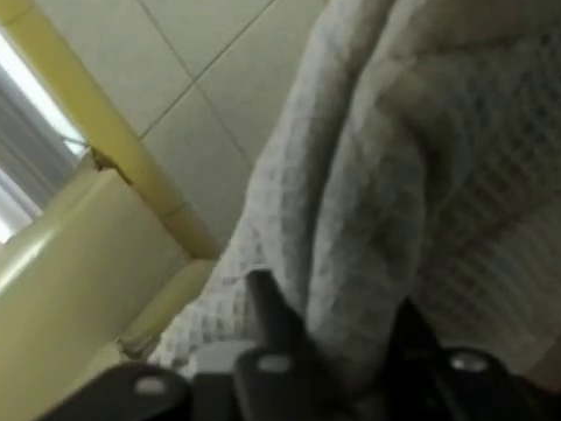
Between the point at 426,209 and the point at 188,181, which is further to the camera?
the point at 188,181

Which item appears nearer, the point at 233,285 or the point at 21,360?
the point at 233,285

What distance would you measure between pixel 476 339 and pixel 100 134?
34.6 centimetres

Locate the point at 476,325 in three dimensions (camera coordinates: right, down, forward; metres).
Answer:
(0.035, 0.021, 0.163)

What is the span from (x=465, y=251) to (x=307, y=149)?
0.04 meters

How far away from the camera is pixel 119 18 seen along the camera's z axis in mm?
464

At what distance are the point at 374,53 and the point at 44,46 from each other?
0.34 m

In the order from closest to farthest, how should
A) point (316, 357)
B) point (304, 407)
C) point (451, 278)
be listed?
point (304, 407), point (316, 357), point (451, 278)

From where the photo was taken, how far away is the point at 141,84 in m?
0.48

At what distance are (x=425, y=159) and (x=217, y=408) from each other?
0.05 metres

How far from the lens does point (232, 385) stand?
0.426 ft

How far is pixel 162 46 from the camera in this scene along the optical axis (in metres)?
0.49

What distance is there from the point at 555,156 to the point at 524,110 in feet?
0.04

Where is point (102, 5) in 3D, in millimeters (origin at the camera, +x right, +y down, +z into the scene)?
(-96, -111, 455)

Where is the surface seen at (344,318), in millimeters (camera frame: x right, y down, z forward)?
(10, 17, 137)

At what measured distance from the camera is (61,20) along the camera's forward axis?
0.44m

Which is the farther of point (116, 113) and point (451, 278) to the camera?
point (116, 113)

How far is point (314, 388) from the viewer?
0.12 meters

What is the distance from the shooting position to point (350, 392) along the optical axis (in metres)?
0.14

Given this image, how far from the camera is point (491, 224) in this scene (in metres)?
0.16

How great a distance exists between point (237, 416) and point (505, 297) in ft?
0.21

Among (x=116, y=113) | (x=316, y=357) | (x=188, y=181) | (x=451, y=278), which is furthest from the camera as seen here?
(x=188, y=181)

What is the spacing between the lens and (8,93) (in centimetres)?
44.7
